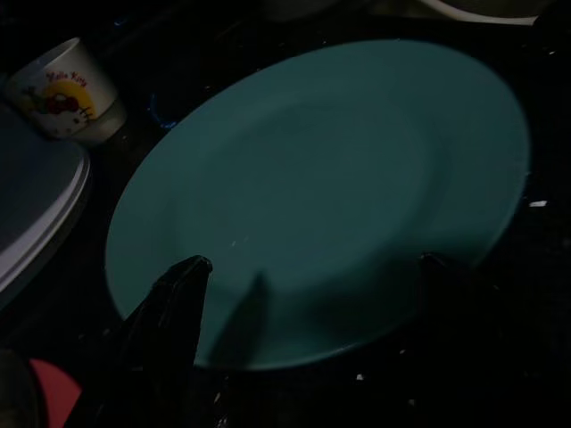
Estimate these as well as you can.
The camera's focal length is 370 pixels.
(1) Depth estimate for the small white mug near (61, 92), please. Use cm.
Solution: 32.5 cm
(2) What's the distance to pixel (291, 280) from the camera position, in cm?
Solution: 15.0 cm
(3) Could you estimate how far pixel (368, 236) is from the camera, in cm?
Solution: 15.1 cm
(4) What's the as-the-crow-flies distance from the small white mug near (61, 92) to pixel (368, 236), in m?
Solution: 0.318 m
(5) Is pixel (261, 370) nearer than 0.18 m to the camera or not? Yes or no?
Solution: Yes
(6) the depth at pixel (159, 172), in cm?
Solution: 23.2 cm
